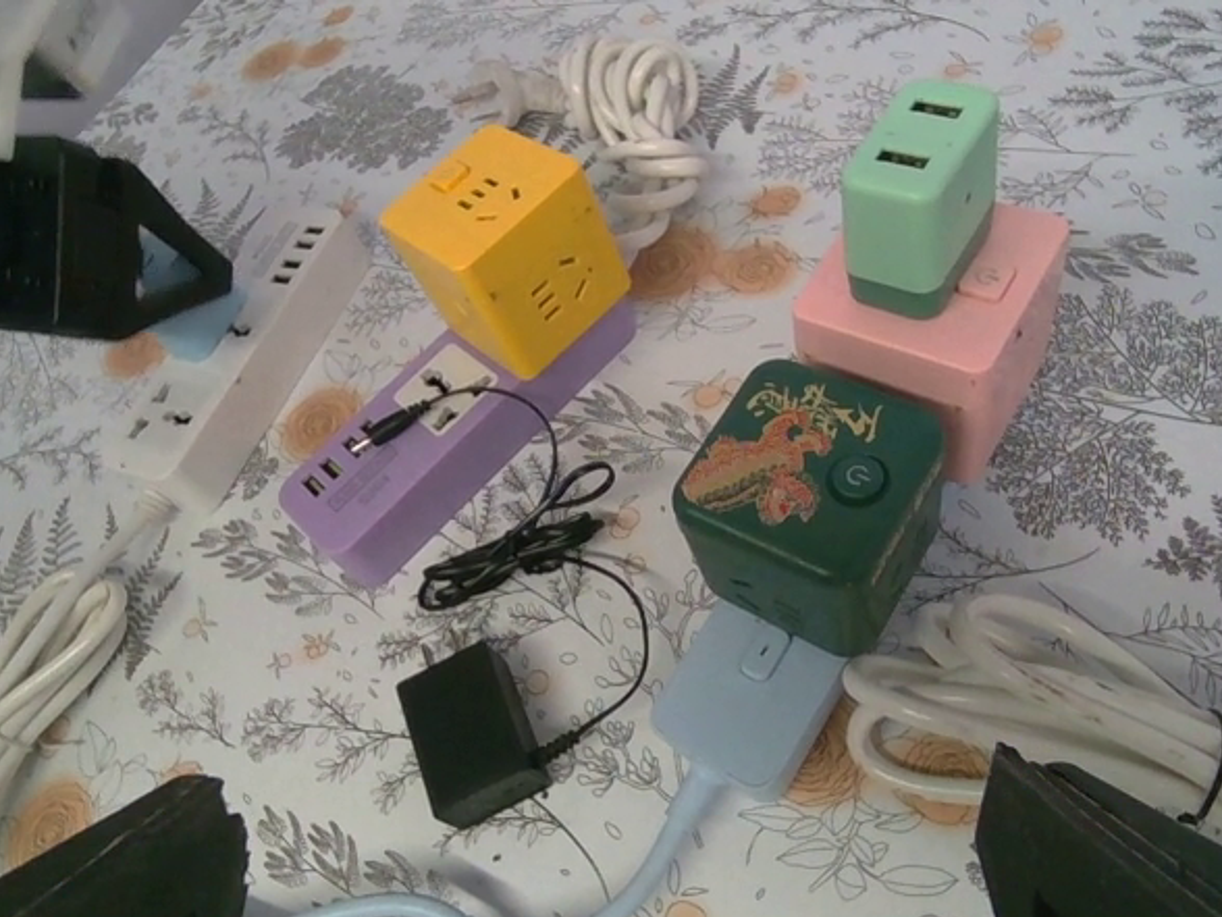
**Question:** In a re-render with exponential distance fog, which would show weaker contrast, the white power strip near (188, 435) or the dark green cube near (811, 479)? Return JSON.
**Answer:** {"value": "the white power strip"}

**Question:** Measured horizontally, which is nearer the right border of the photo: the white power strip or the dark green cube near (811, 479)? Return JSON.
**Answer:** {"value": "the dark green cube"}

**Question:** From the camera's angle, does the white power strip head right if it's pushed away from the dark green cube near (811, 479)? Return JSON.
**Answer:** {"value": "no"}

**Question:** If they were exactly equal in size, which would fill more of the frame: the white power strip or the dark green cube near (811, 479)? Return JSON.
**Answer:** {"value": "the dark green cube"}

